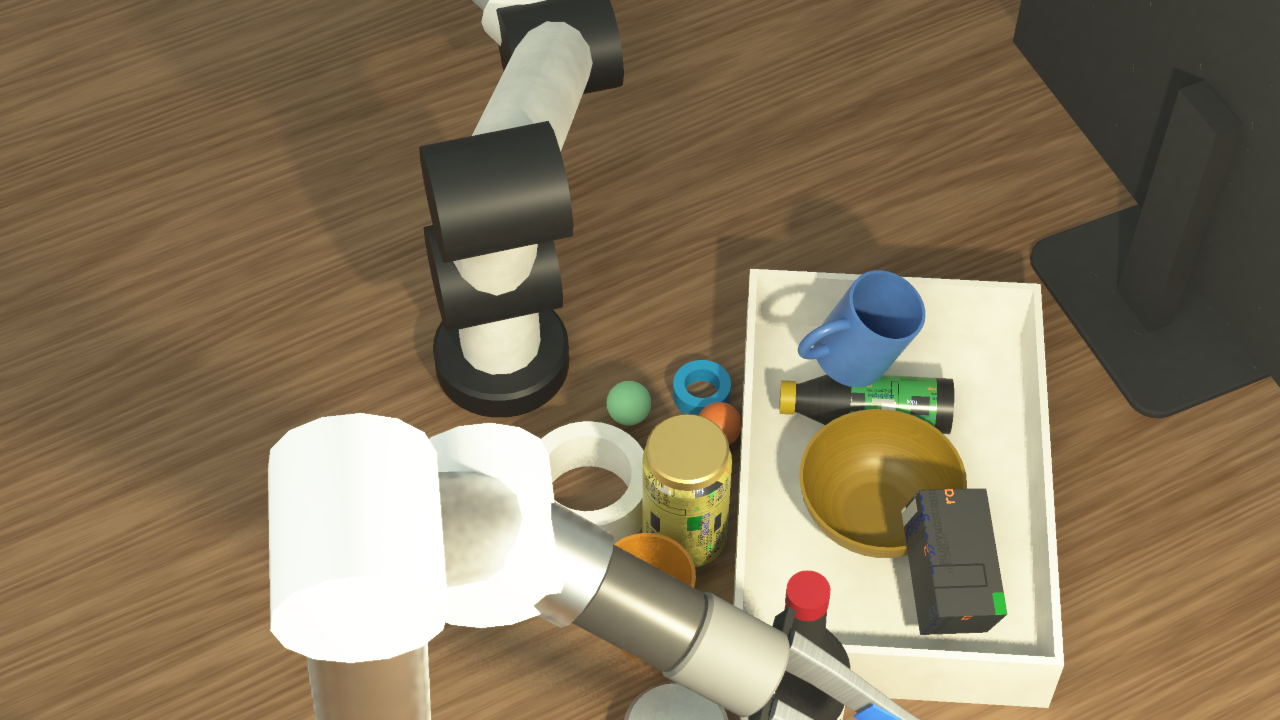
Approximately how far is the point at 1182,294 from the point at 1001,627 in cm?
36.7

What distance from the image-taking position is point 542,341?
71.30 inches

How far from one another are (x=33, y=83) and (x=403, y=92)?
0.378 meters

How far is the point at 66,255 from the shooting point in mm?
1915

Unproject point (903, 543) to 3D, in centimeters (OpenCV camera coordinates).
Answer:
(22.5, 15.7, 171.5)

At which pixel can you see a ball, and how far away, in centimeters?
[628,403], 177.0 centimeters

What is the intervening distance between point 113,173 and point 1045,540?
96.8cm

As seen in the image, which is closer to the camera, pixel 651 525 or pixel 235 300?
pixel 651 525

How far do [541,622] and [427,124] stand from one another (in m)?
0.577

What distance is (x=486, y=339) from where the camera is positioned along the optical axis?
1.748m

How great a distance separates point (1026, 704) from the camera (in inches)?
64.37

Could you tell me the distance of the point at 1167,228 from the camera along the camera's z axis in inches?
68.94

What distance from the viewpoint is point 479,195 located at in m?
1.512

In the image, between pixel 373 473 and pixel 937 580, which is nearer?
pixel 373 473

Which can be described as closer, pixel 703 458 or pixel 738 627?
pixel 738 627

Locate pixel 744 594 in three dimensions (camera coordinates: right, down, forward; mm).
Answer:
(88, 198, 1696)

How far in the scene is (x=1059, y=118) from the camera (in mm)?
2016

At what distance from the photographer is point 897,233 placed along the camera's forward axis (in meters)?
1.929

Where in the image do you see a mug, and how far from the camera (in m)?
[854, 342], 1.702 m
